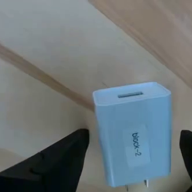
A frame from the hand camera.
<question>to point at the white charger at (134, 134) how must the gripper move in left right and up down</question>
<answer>Left 0.002 m, up 0.014 m</answer>
